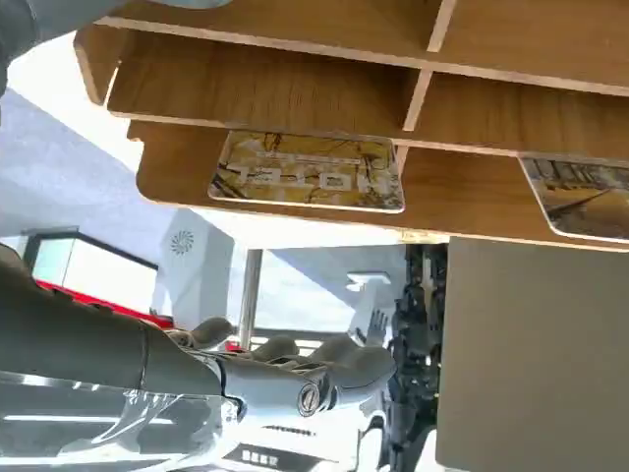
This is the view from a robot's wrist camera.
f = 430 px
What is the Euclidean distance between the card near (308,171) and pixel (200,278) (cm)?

A straight line from the card near (308,171) to pixel (200,278) would be 136.2 centimeters long.

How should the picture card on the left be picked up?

Grip it gently by its edges so it doesn't bend or get scratched.

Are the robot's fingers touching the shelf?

No, they're clear of it

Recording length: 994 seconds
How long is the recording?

The recording is 994 seconds long.

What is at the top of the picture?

A wooden shelf unit

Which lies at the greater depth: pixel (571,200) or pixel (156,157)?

Seen from the camera, of pixel (571,200) and pixel (156,157) the further one is pixel (156,157).

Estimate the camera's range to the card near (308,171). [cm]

The card near (308,171) is at a depth of 13.4 centimeters.

